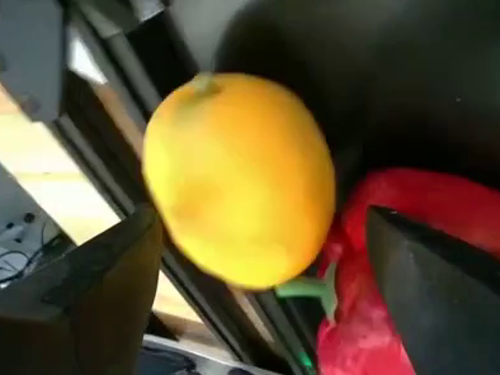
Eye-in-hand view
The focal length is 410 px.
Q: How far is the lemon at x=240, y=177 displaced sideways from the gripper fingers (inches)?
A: Roughly 0.3 inches to the left for the lemon at x=240, y=177.
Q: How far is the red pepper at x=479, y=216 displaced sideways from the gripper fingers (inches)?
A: Just about 2.4 inches to the right.
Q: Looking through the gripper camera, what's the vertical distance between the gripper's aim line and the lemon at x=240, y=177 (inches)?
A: Move 0.5 inches up.
